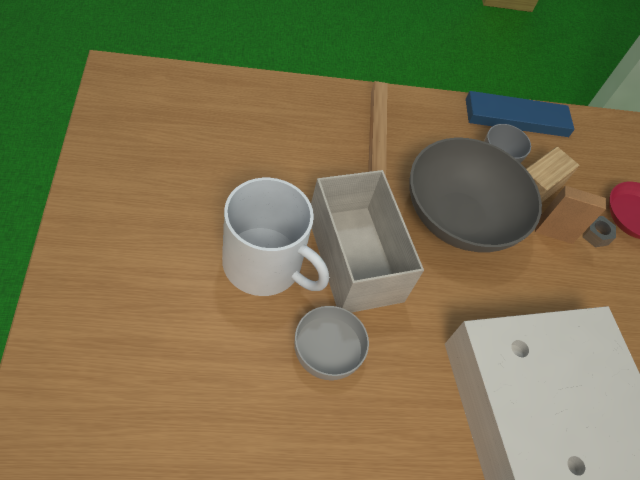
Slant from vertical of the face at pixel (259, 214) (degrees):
0 deg
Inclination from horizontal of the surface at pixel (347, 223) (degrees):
0 deg
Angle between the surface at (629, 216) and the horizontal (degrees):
0 deg
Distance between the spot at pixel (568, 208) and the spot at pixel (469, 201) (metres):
0.110m
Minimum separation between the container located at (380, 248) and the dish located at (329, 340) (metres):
0.003m
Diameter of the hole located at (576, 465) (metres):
0.016m
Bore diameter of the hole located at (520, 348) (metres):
0.017m
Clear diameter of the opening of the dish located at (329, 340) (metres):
0.069m
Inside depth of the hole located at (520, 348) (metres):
0.012m
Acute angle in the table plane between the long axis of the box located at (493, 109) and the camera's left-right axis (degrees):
2 deg
